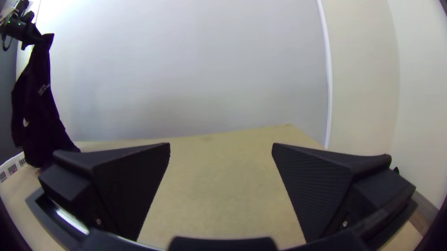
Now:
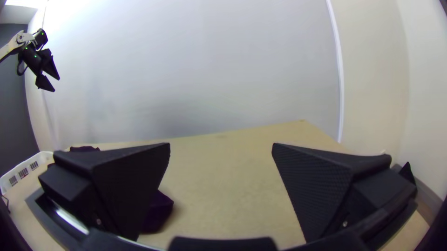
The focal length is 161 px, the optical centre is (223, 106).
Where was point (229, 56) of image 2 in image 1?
[219, 58]
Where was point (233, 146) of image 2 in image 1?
[223, 148]
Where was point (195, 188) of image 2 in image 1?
[187, 189]
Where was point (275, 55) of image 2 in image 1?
[266, 58]
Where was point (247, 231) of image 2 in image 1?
[242, 232]
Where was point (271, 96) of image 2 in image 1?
[260, 99]
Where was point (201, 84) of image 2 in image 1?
[191, 85]
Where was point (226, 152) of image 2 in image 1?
[216, 153]
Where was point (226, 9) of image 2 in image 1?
[218, 11]
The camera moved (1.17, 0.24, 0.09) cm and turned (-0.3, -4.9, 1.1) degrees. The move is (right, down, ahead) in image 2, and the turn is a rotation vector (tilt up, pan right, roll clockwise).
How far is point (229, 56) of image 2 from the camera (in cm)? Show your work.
Same point in image 1: (219, 58)
Lens distortion: small
Without the rotation = (219, 58) rotated by (0.3, 4.9, -1.1) degrees = (232, 57)
Shift in x = 232 − 229 = 3 px, too small to triangulate
Depth by eye ≈ 59.6 cm
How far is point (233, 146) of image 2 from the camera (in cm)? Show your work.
Same point in image 1: (223, 148)
Lens distortion: small
Without the rotation = (223, 148) rotated by (0.3, 4.9, -1.1) degrees = (238, 147)
Shift in x = 238 − 233 = 5 px, too small to triangulate
Depth by eye ≈ 44.0 cm
